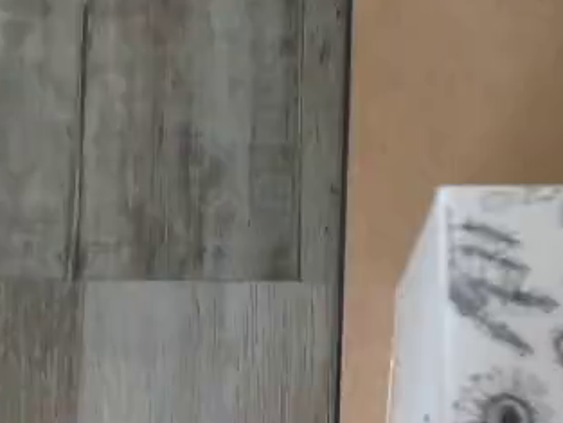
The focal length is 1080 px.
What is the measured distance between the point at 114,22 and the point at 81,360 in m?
0.134

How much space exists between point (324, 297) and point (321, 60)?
0.095m

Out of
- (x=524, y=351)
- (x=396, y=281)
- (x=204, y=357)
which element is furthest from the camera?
(x=204, y=357)

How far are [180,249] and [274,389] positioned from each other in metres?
0.065

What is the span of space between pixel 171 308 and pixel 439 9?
154mm

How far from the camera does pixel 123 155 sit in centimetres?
43.1

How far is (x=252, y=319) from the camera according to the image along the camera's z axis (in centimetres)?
41.8

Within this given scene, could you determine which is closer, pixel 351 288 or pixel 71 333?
pixel 351 288

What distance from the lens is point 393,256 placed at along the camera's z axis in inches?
13.62

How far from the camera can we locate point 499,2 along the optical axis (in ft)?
1.172

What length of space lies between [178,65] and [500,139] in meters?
0.146

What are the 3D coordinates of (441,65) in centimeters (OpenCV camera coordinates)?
(5.3, -4.8, 35.5)

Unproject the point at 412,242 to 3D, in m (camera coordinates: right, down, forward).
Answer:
(0.042, 0.010, 0.346)

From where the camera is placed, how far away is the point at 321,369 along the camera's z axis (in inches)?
16.31

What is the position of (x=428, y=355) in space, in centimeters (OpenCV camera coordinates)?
(2.5, 2.5, 18.5)

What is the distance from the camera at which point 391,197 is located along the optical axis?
1.147 feet

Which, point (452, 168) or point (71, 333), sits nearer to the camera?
point (452, 168)

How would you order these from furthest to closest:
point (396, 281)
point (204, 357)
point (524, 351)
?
point (204, 357) > point (396, 281) > point (524, 351)

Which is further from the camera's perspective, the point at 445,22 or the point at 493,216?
the point at 445,22

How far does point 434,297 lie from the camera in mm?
175

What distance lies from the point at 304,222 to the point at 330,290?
0.028 meters

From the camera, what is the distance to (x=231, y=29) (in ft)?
1.438

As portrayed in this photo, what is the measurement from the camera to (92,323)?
1.381ft
